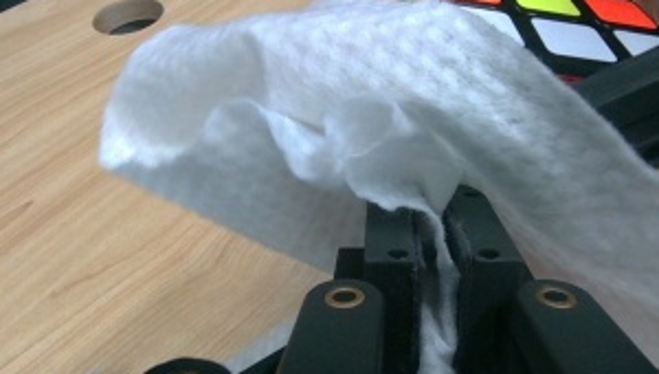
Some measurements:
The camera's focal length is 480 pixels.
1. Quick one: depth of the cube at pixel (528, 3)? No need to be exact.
It's about 100 mm away.
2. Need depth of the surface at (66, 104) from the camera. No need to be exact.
Somewhere near 303 mm.
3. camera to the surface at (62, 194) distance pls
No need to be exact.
Maybe 255 mm.
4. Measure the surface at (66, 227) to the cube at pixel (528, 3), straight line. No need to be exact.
Best guess: 227 mm.
